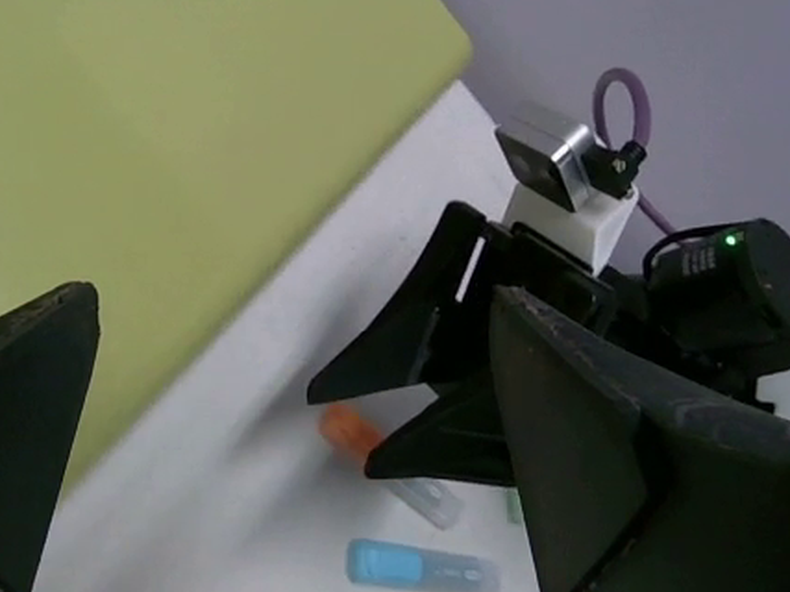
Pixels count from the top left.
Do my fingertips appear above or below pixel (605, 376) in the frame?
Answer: above
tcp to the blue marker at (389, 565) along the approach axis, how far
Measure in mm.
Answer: 32 mm
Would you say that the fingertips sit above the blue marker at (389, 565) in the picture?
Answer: yes
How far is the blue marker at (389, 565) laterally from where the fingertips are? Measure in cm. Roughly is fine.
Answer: right 5 cm
